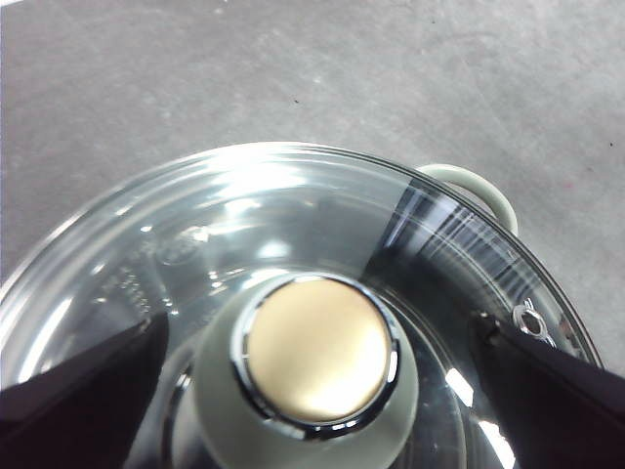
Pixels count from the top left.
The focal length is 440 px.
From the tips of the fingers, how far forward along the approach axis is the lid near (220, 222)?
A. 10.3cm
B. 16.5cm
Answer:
A
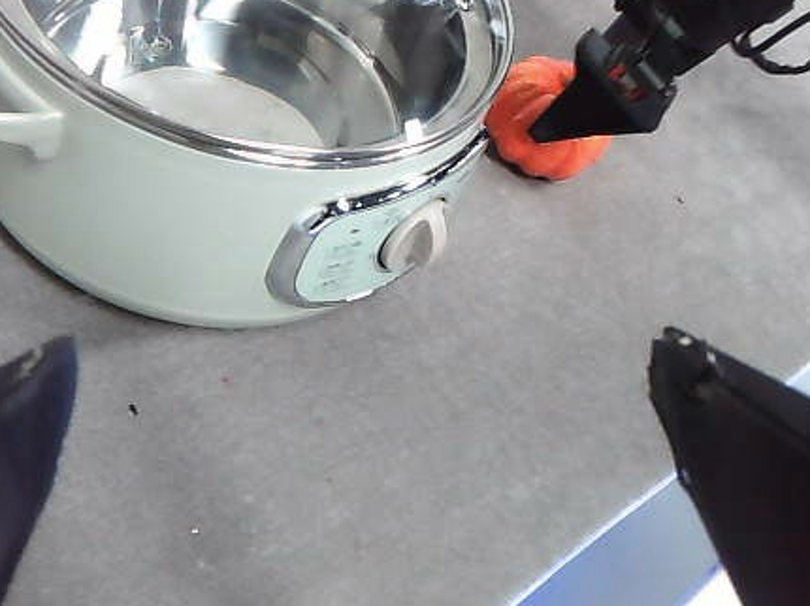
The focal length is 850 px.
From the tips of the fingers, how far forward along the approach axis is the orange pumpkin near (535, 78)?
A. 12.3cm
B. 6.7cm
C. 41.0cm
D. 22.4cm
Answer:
C
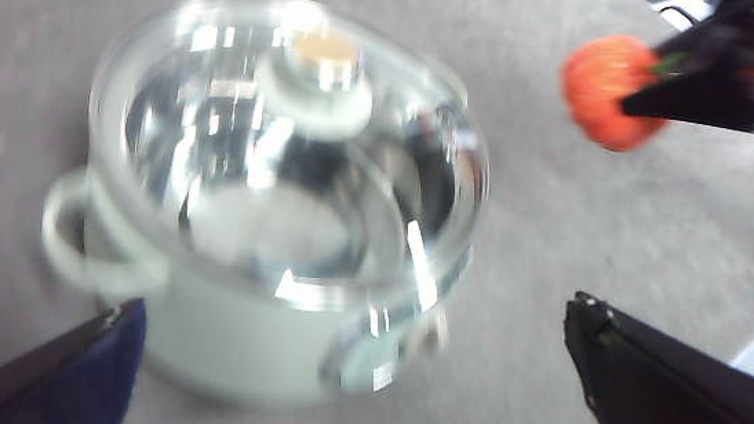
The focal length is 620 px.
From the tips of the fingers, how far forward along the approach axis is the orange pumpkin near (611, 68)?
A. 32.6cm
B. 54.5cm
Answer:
A
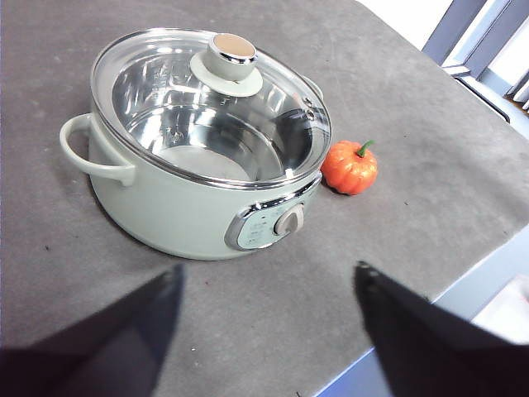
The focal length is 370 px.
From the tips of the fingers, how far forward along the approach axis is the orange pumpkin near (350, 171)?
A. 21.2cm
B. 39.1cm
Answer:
B
